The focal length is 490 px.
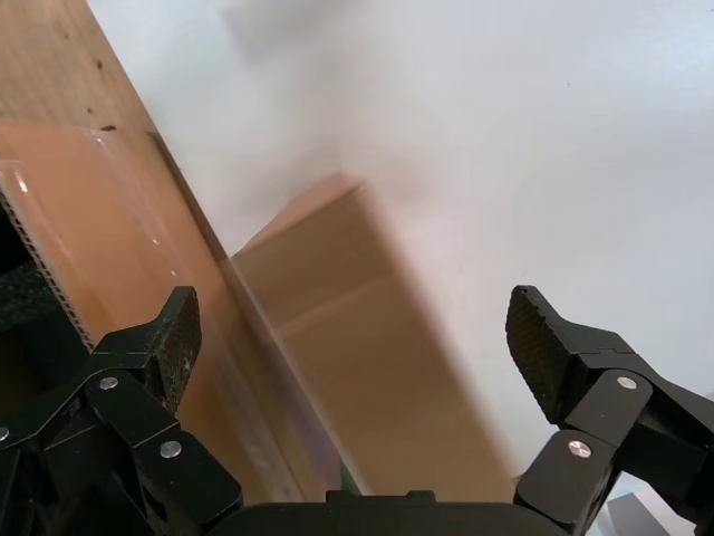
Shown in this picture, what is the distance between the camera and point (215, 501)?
74 mm

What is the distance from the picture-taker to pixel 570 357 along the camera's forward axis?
0.400 ft

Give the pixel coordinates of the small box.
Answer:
[377, 336]

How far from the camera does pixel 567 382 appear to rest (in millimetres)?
126

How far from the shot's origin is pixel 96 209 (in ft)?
0.788

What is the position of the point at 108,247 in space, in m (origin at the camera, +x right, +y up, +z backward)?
(-0.126, 0.011, -0.236)

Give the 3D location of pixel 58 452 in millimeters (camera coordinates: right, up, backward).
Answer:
(-59, -37, -90)

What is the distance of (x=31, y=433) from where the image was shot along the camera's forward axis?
0.087 metres

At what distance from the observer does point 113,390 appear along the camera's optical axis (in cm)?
10.1

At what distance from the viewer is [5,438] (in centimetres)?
8.5

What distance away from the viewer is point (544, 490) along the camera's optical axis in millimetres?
78
